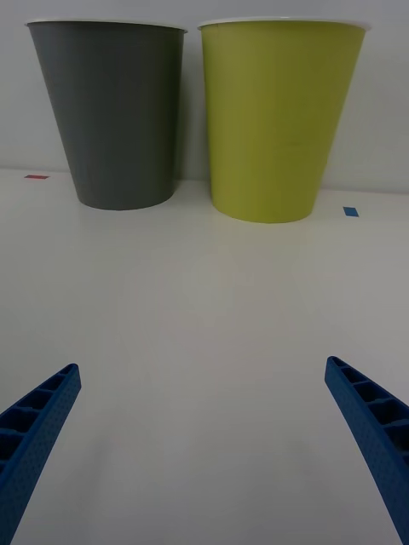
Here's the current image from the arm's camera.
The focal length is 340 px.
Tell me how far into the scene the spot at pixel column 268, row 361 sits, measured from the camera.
256 millimetres

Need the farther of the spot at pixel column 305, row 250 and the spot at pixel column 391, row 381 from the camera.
the spot at pixel column 305, row 250

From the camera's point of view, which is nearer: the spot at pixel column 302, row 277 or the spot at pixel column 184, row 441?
the spot at pixel column 184, row 441

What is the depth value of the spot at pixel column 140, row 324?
290 millimetres

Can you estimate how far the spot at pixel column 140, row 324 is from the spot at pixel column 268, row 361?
113 millimetres

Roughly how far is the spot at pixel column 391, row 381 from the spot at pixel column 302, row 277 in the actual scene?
140 millimetres

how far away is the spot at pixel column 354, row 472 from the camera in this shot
187 millimetres

